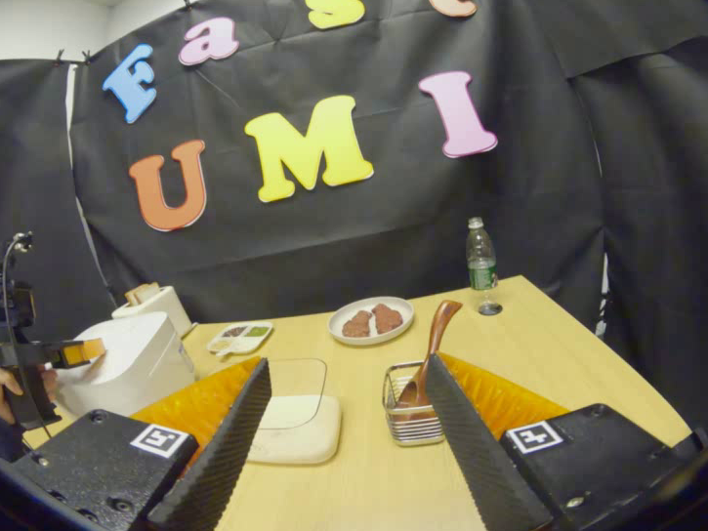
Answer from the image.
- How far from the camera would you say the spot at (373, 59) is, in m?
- I'd say 0.741 meters.
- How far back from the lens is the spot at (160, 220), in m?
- Maybe 0.873 meters.
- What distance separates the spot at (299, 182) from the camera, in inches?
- About 33.6 inches from the camera.
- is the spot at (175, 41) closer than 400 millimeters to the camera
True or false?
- False.
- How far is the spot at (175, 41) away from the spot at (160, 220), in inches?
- My estimate is 29.7 inches.
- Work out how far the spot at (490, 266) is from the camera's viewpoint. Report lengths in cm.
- It's 59.6 centimeters away.
